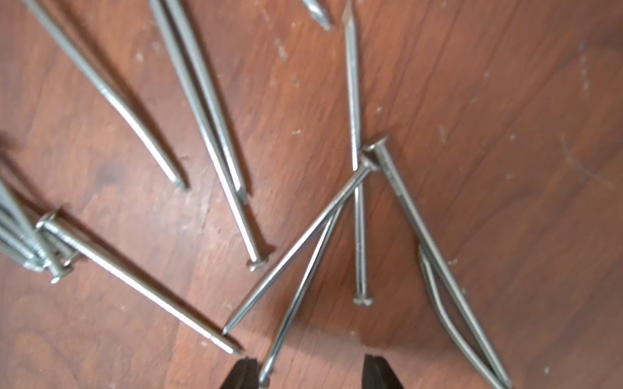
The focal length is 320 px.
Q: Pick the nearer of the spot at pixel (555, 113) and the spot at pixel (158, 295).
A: the spot at pixel (555, 113)
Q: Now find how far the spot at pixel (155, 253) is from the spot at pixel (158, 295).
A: 1.4 centimetres
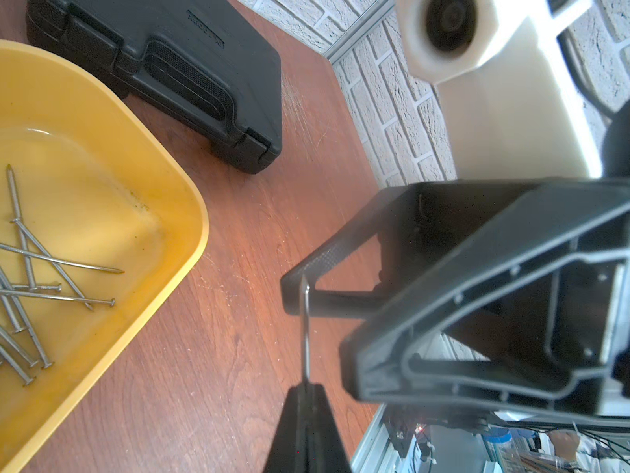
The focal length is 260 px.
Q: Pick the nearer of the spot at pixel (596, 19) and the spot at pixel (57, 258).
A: the spot at pixel (57, 258)
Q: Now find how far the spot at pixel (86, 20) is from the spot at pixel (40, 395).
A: 24.7 centimetres
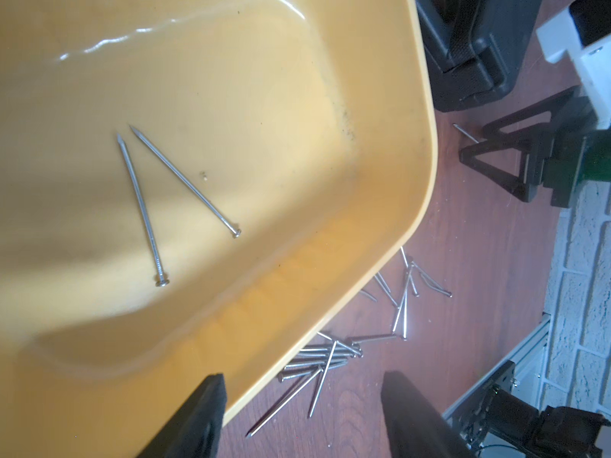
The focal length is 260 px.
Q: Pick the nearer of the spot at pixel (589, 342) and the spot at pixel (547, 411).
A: the spot at pixel (547, 411)
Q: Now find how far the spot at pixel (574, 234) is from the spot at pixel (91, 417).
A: 76.9 centimetres
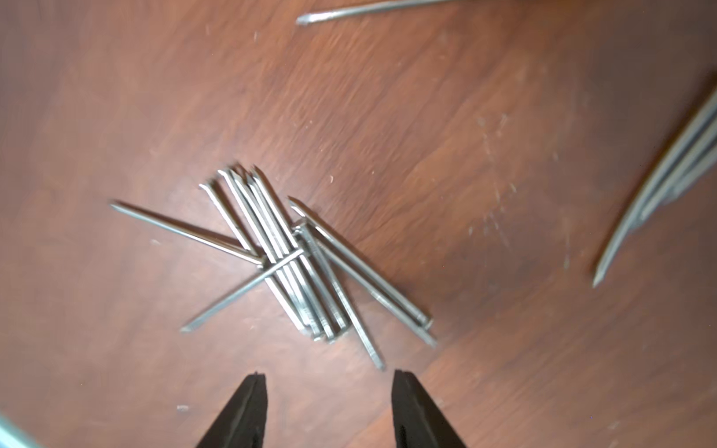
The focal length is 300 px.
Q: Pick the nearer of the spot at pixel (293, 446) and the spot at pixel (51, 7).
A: the spot at pixel (51, 7)
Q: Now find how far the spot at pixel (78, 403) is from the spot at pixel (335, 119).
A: 18.5 centimetres
